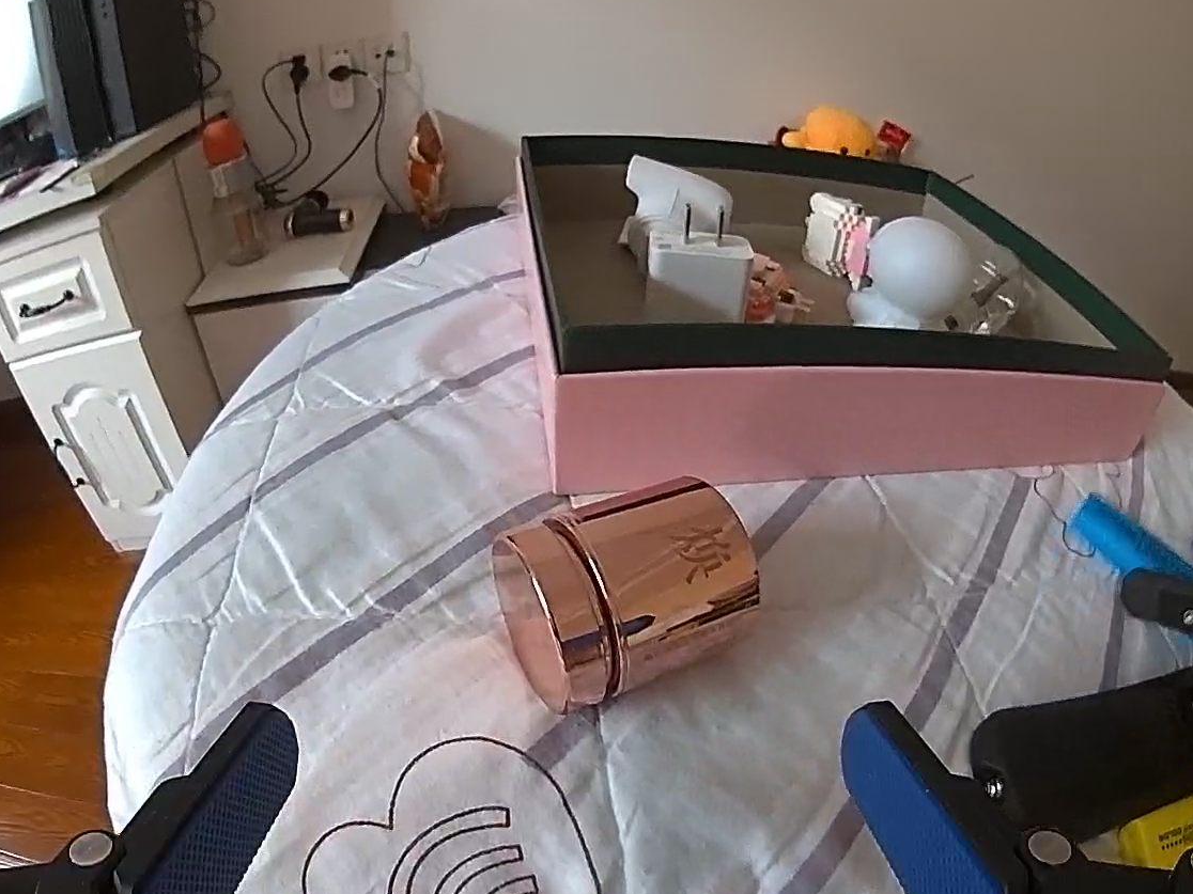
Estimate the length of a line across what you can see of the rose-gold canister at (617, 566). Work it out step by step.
Actual size ≈ 4.3 cm
Endpoints: (586, 504), (670, 672)
Size in the image = √((670 − 586)² + (672 − 504)²) = 188 px
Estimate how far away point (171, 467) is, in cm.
97.3
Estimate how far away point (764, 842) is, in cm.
13.1
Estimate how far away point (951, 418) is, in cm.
20.3
